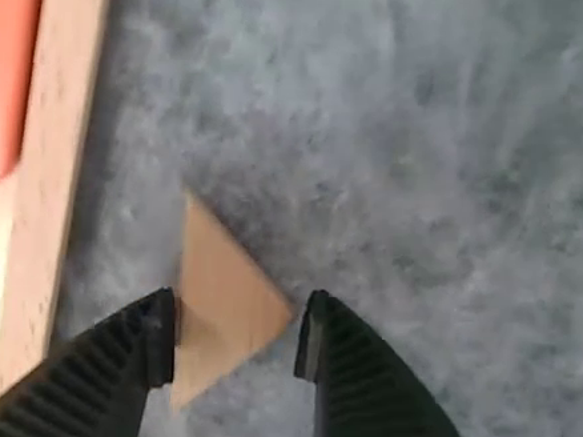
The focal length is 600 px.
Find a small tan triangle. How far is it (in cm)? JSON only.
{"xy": [221, 317], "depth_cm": 12.2}
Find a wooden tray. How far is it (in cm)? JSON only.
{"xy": [63, 159], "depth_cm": 10.6}
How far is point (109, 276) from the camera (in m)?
0.124
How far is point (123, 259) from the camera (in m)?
0.123
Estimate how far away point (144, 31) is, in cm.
10.8
